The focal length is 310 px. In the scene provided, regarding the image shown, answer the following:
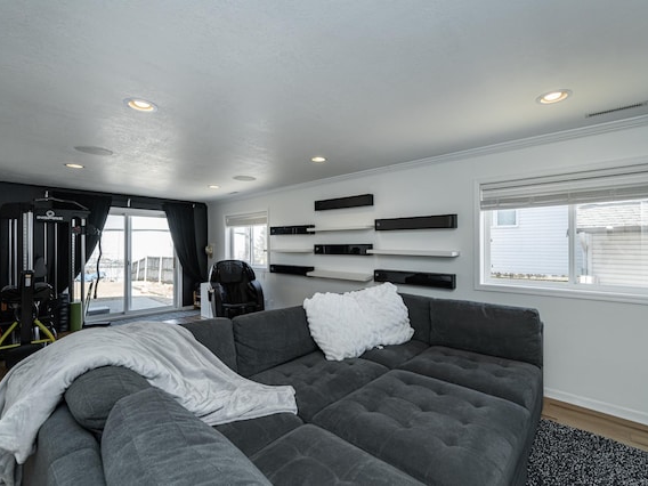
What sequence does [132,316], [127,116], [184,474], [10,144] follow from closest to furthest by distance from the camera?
[184,474] → [127,116] → [10,144] → [132,316]

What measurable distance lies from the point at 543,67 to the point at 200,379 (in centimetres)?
240

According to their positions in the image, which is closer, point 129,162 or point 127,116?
point 127,116

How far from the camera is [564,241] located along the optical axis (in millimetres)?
2582

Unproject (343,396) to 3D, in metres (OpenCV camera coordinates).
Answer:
(0.12, 0.87, 1.78)

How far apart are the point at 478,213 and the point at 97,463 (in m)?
3.06

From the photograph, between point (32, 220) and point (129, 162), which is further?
point (32, 220)

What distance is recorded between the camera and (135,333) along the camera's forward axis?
1741mm

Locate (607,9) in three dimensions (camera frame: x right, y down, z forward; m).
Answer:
(1.09, -0.90, 1.15)

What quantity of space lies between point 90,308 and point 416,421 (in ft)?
20.8

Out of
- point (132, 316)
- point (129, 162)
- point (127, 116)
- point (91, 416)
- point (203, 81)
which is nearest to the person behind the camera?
point (91, 416)

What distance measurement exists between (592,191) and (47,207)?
6.36m

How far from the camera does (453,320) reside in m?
2.52

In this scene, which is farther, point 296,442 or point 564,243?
point 564,243

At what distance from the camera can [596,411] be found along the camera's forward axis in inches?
92.1

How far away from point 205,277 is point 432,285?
16.8 feet

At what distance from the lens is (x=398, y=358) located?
229 cm

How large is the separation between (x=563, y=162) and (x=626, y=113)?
49 cm

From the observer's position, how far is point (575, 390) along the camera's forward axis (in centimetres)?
245

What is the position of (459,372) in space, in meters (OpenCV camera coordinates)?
(0.88, 0.84, 1.99)

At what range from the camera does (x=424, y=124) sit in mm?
2327

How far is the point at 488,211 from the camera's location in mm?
2969

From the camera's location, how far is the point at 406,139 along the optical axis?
2.67 meters
